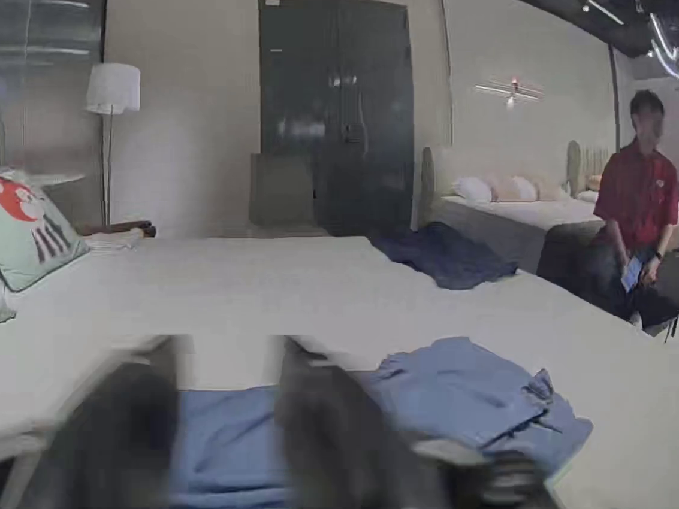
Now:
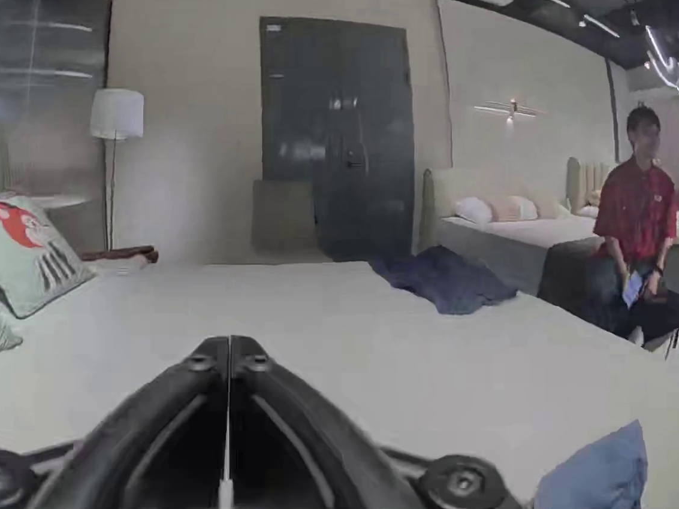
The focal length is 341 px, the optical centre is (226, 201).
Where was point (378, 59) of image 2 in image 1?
[378, 36]
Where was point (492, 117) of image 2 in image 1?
[493, 97]
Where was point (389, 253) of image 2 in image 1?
[387, 228]
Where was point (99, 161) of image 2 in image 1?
[96, 136]
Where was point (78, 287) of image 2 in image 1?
[73, 261]
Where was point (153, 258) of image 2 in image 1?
[151, 233]
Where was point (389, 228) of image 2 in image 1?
[388, 204]
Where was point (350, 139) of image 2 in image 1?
[349, 116]
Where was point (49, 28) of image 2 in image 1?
[44, 5]
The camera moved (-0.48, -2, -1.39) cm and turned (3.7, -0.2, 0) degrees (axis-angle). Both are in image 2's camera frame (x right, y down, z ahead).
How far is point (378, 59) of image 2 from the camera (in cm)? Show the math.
Same point in image 1: (378, 36)
Lens distortion: too large to triangulate
Depth: about 280.1 cm
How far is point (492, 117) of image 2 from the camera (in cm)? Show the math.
Same point in image 1: (493, 97)
Lens distortion: too large to triangulate
Depth: about 277.2 cm
